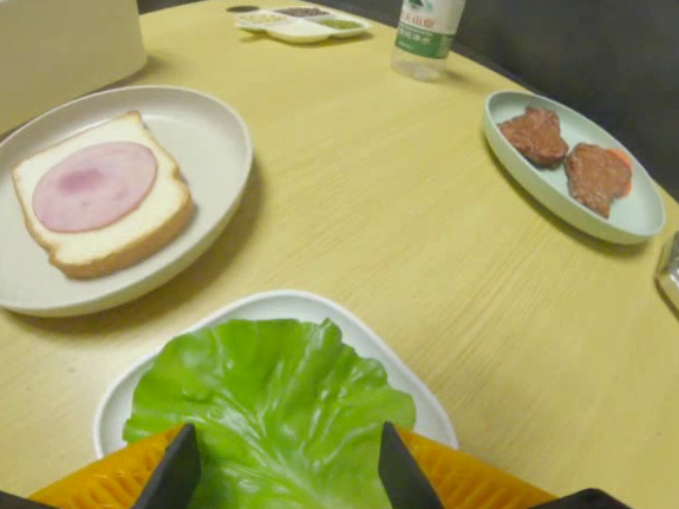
### depth from camera for point x=559, y=356
[A] 42.8 cm
[B] 9.7 cm
[C] 20.4 cm
[D] 89.9 cm
C

### Next: point x=84, y=241 or point x=580, y=209, which is closer to the camera?
[A] point x=84, y=241
[B] point x=580, y=209
A

### If I'm looking through this camera, how far away is point x=490, y=229?
[A] 45.0 cm
[B] 25.9 cm
[C] 135.9 cm
[D] 78.2 cm
B

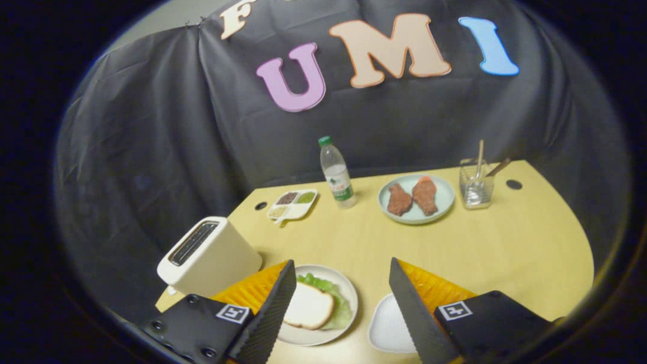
### depth from camera for point x=442, y=62
[A] 96.0 cm
[B] 43.8 cm
B

### Next: point x=387, y=159 or point x=234, y=300, which is closer to the camera?
[A] point x=387, y=159
[B] point x=234, y=300
B

### If I'm looking through this camera, how far away is point x=361, y=310?
[A] 27.3 cm
[B] 57.2 cm
A

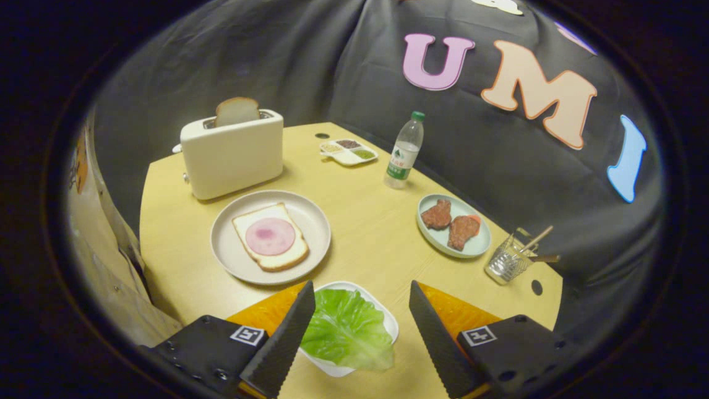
### depth from camera for point x=252, y=250
[A] 7.3 cm
[B] 17.9 cm
[C] 27.9 cm
[D] 11.4 cm
C

### Next: point x=375, y=177 or point x=511, y=312, which is closer to the camera?
[A] point x=511, y=312
[B] point x=375, y=177
A

### If I'm looking through this camera, how far away is point x=247, y=101?
[A] 8.8 cm
[B] 33.4 cm
[C] 17.2 cm
B

